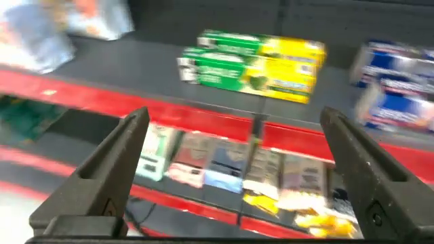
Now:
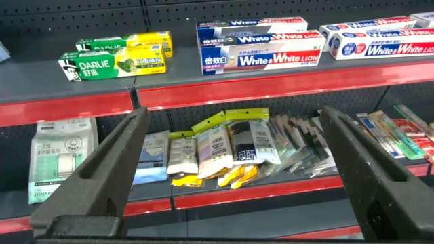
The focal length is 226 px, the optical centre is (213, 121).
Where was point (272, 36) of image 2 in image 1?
out of view
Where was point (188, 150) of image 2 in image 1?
[272, 168]
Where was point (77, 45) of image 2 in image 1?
[204, 38]
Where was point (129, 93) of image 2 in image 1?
[251, 121]
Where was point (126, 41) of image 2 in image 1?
[262, 45]
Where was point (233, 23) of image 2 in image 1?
[430, 54]
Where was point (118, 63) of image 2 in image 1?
[248, 77]
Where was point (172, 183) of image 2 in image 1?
[244, 198]
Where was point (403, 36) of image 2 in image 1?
out of view
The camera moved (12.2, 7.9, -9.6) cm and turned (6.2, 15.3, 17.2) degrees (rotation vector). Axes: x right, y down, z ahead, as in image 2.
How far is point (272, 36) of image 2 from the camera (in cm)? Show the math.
Match in image 1: out of view, so can't triangulate
Depth by eye ≈ 39.2 cm
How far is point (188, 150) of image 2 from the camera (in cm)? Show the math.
Match in image 1: (272, 168)
Lens distortion: small
With the camera's turn undone = (272, 168) rotated by (-6.2, -15.3, -17.2) degrees = (226, 181)
Shift in x = 226 - 188 = 38 px
Pixels from centre = 226 - 213 = 13 px
Depth = (focal length × move right - pixels from centre × move ahead) / shift = (226 × 12.2 - 13 × (-9.6)) / 38 = (2757.2 - (-124.8)) / 38 = 2882 / 38 = 75.8 cm
